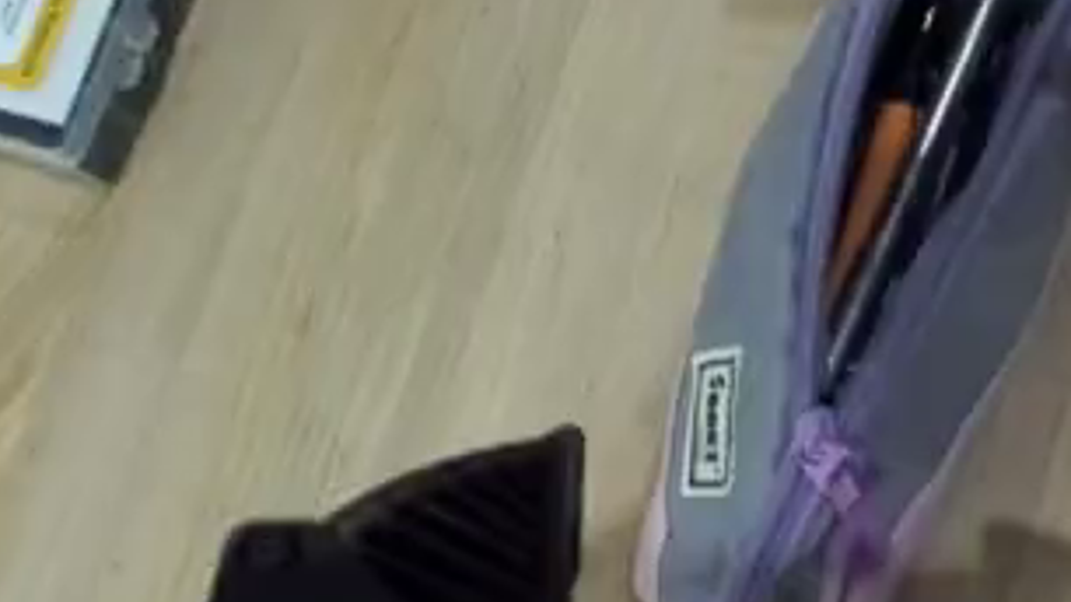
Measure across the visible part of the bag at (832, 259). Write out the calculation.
True size ≈ 8.2 cm
Edges: (727, 223), (1024, 327)
Apparent size = √((1024 - 727)² + (327 - 223)²) = 315 px
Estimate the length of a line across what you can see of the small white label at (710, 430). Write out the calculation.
True size ≈ 3.8 cm
Edges: (706, 496), (715, 353)
Apparent size = √((715 - 706)² + (496 - 353)²) = 143 px
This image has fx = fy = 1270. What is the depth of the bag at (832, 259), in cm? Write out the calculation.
Distance = focal length × true size / apparent size = 1270 × 8.2 / 315 = 33.1 cm
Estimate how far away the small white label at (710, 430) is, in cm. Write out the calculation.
Distance = focal length × true size / apparent size = 1270 × 3.8 / 143 = 33.7 cm
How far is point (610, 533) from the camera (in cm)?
39.3
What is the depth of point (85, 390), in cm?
43.1
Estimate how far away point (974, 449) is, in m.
0.382
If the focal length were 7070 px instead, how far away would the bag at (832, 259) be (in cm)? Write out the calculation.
Distance = focal length × true size / apparent size = 7070 × 8.2 / 315 = 184.0 cm
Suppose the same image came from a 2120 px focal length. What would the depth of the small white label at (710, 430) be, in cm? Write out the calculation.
Distance = focal length × true size / apparent size = 2120 × 3.8 / 143 = 56.3 cm
